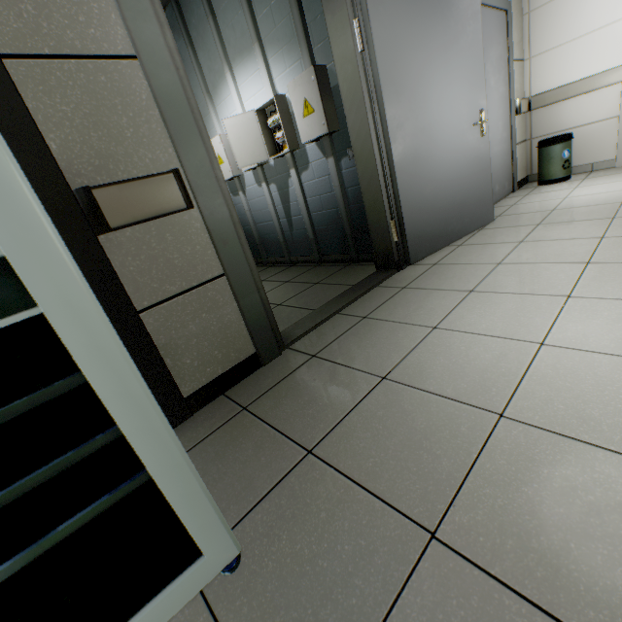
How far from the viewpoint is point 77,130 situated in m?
1.23

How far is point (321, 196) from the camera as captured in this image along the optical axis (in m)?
3.38

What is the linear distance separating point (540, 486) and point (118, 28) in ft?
7.31

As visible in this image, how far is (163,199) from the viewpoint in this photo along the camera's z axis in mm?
1409

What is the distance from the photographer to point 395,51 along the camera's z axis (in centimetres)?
224

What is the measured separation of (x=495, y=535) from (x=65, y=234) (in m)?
1.73

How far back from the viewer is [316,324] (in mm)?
2182

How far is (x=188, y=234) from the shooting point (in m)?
1.56

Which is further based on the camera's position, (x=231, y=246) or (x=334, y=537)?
(x=231, y=246)

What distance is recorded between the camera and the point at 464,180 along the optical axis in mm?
2904

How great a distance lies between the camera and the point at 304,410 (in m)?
1.42

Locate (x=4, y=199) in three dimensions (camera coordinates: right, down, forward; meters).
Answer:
(-0.51, -0.19, 0.52)

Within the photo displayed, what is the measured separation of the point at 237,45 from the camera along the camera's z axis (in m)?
3.26

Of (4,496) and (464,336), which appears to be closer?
(4,496)

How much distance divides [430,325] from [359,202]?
173cm

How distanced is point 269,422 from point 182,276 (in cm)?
83

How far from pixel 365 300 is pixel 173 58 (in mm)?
1784

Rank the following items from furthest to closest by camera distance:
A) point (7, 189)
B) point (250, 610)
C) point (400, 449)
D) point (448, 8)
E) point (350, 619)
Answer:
point (448, 8), point (400, 449), point (250, 610), point (350, 619), point (7, 189)

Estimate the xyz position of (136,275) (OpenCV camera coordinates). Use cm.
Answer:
(-80, -16, 142)

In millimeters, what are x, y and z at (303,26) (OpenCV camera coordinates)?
(-61, -2385, 2609)

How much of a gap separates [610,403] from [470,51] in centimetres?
302

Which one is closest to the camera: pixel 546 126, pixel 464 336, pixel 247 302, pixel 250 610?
pixel 250 610
